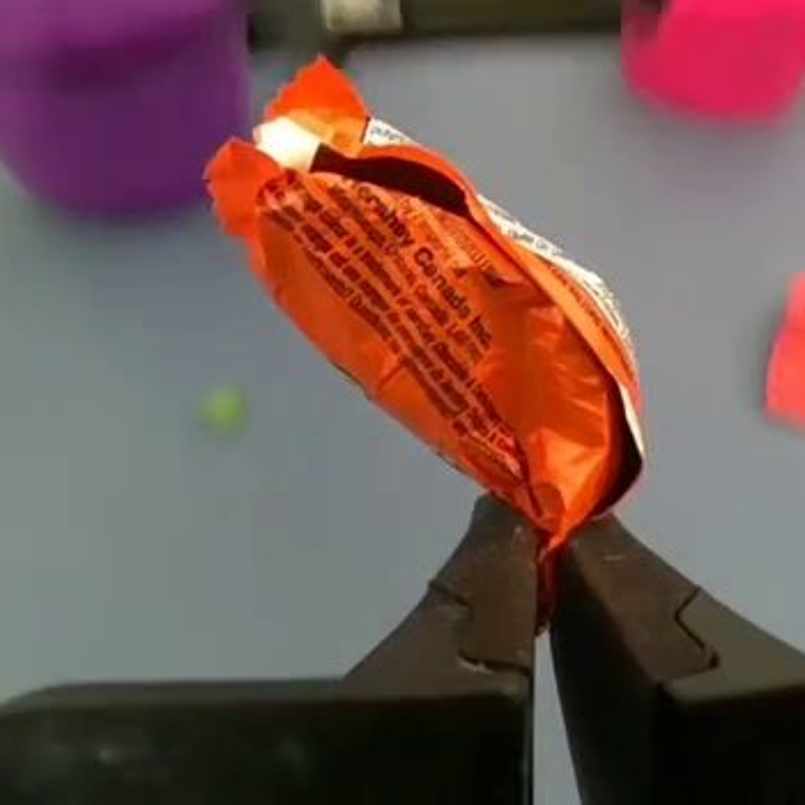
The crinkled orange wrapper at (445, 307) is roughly 2.8 centimetres across.
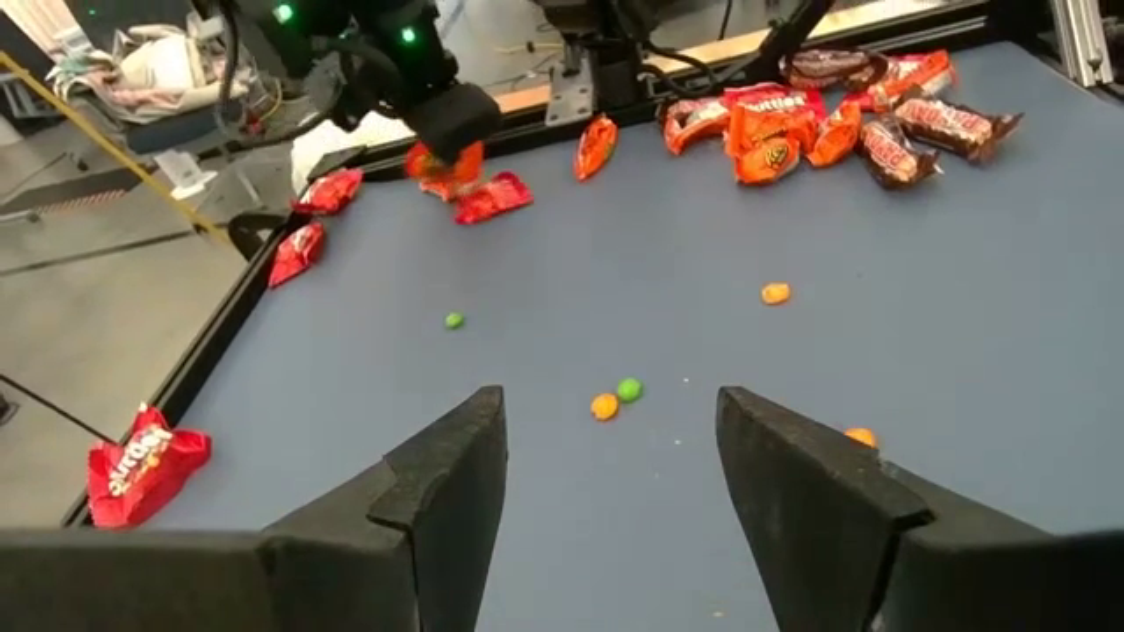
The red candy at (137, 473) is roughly 4.6 centimetres across.
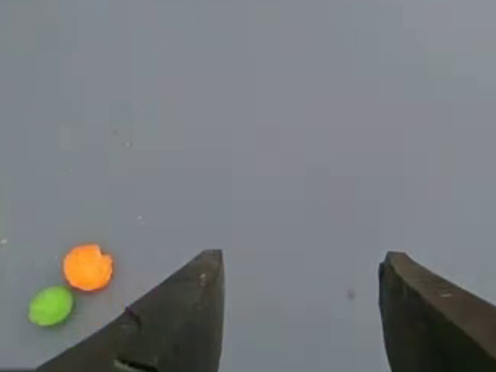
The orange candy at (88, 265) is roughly 1.6 centimetres across.
